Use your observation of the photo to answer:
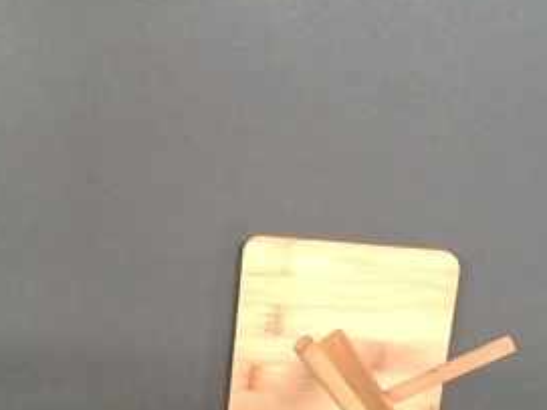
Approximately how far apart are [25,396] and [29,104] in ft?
0.727

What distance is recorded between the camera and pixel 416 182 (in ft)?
1.926

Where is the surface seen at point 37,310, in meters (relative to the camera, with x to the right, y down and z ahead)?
(-0.178, 0.079, 0.572)

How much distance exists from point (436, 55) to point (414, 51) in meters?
0.016

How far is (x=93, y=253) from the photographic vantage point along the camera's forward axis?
1.874ft

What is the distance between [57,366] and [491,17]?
40.7cm

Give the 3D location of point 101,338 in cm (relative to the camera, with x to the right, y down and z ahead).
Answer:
(-13.1, 10.1, 57.9)

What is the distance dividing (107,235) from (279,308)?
13.8 cm

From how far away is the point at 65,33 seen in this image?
0.553 m

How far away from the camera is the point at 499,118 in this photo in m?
0.588

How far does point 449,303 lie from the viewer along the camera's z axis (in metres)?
0.588

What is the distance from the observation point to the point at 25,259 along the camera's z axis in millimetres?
567

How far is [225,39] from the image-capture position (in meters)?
0.564

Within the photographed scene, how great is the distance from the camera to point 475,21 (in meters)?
0.578

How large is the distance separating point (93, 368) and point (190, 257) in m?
0.114

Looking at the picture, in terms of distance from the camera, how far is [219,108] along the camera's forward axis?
1.865 ft

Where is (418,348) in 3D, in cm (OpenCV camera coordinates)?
(10.8, 10.8, 58.9)

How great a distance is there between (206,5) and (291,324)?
0.779 feet
